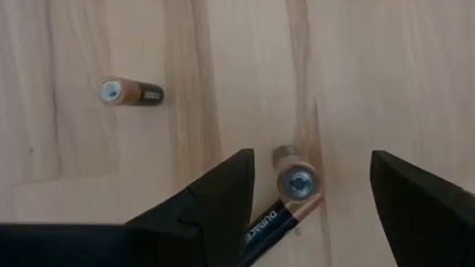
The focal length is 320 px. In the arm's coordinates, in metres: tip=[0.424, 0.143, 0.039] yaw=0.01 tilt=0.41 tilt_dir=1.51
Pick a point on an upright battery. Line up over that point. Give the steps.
Upright battery: at (293, 183)
Spot straight below the gripper: (305, 148)
Gap right in the image ≈ -0.009 m
Gap up in the image ≈ -0.007 m
Image right, in the arm's axes = (cos(yaw), sin(yaw)) = (cos(0.01), sin(0.01)) = (1.000, 0.010)
Image up, in the arm's axes = (-sin(yaw), cos(yaw)) = (-0.010, 1.000)
Move = gap right · image right + gap up · image up = -0.009 · (1.000, 0.010) + (-0.007) · (-0.010, 1.000) = (-0.009, -0.007) m
New position = tip + move = (0.424, 0.143) + (-0.009, -0.007) = (0.415, 0.136) m
Distance to move = √((-0.009)² + (-0.007)²) = 0.011 m
Lined up before moving (within 0.02 m)? 0.011 < 0.02, so yes
